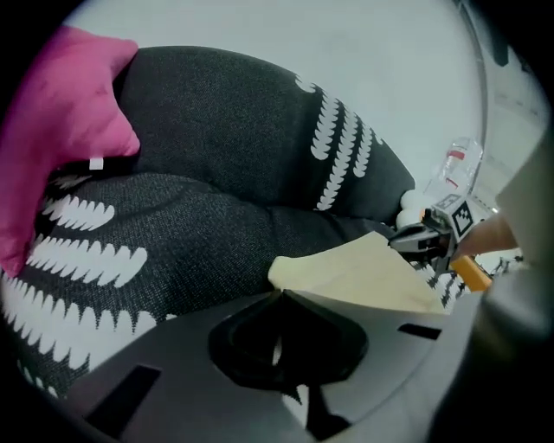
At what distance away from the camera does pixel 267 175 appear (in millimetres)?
235

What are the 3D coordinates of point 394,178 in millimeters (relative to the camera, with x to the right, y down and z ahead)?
(408, -154, 362)

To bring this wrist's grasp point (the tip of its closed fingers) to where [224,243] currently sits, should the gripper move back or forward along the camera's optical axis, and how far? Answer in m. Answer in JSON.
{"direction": "forward", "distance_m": 0.022}

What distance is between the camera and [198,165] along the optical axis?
19.0cm

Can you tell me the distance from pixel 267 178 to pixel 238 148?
0.245 ft

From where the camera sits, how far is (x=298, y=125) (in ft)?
0.690

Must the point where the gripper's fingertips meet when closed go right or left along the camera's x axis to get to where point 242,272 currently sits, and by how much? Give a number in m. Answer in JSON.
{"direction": "left", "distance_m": 0.043}

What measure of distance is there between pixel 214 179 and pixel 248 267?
17.0 centimetres

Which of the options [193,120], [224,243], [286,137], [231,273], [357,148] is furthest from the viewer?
[357,148]

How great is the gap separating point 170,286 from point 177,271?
0.58 inches

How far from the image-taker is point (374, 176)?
320 millimetres

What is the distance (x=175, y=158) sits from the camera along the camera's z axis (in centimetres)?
17.1

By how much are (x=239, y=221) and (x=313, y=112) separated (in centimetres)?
25.1

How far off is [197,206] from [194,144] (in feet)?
0.371

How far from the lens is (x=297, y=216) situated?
0.823 feet

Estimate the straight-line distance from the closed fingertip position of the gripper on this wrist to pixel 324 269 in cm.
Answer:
5.6

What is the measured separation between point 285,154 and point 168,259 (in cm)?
23.6

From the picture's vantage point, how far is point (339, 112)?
0.737ft

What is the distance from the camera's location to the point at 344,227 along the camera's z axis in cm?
26.6

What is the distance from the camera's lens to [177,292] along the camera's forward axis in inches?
2.99

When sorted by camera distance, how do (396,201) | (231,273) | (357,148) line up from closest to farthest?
(231,273) < (357,148) < (396,201)

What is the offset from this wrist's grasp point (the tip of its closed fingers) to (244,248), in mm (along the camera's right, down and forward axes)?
(-46, -24, 30)

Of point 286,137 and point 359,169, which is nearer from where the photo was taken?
point 286,137

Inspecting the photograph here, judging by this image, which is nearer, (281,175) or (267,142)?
(267,142)

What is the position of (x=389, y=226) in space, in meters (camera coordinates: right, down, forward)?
(0.448, 0.018, 0.440)

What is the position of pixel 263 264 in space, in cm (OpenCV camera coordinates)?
(-1.7, 4.5, 13.4)

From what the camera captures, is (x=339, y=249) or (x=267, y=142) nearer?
(x=339, y=249)
